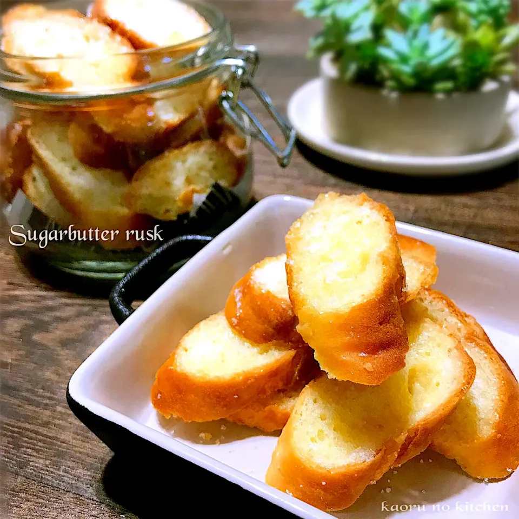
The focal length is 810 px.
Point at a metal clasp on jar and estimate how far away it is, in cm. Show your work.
Pixel: (265, 100)
Endpoints: (234, 48), (284, 167)
Span in pixels = √((284 - 234)² + (167 - 48)²) = 129 px
Physical span ≈ 5.0 cm
Depth = focal length · physical span / span in pixels = 810 · 5.0 / 129 = 31.4 cm
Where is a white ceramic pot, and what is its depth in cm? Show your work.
Pixel: (413, 117)
Endpoints: (325, 111), (504, 124)
Span in pixels = √((504 - 325)² + (124 - 111)²) = 179 px
Physical span ≈ 8.4 cm
Depth = focal length · physical span / span in pixels = 810 · 8.4 / 179 = 38.0 cm
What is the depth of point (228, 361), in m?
0.255
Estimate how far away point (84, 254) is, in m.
0.300
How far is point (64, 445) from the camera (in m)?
0.256
